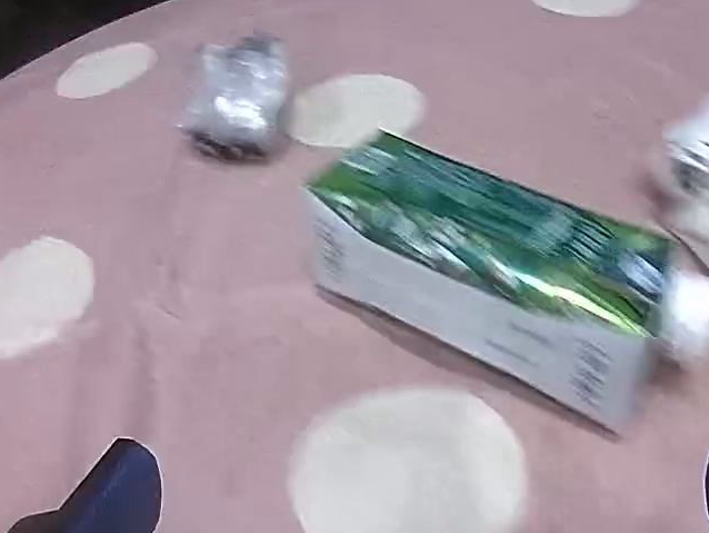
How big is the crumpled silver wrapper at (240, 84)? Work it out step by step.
Real size ~ 5.8 cm
Opposite edges: (229, 157), (249, 35)
Size in the image = sqrt((249 - 229)**2 + (157 - 35)**2) = 124 px
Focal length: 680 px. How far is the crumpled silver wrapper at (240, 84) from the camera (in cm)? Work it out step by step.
Depth = focal length * real size / size in the image = 680 * 5.8 / 124 = 31.8 cm
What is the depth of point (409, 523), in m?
0.187
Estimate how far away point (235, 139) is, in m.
0.302
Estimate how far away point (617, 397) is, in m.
0.192
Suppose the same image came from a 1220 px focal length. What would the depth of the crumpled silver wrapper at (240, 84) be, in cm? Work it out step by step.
Depth = focal length * real size / size in the image = 1220 * 5.8 / 124 = 57.1 cm
